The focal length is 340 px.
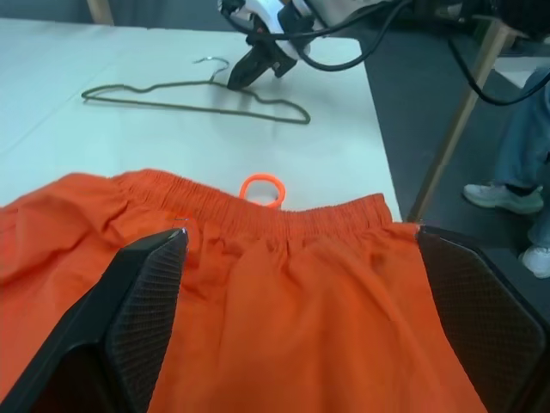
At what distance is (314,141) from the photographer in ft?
1.242

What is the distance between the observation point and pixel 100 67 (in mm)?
529

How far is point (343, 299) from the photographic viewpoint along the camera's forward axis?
0.647ft

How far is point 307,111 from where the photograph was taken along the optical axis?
1.389 feet

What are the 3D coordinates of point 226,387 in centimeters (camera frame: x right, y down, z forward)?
(-2.5, 9.0, 17.1)

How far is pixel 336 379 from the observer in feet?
0.557

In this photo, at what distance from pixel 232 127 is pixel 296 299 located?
25.5 centimetres

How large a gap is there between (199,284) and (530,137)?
1.236 meters

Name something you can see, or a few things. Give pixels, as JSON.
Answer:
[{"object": "hanger", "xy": [198, 95]}]

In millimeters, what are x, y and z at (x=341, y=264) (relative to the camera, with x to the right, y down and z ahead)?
(41, 35, 214)

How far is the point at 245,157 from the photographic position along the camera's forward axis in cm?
35.9

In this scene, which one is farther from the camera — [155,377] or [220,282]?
[220,282]

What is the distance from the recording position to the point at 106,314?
0.061 m

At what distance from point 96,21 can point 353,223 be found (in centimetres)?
77.6

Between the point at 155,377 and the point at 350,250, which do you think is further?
the point at 350,250

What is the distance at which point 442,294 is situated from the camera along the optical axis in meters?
0.090

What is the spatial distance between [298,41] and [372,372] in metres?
0.299

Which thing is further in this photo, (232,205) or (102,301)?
(232,205)
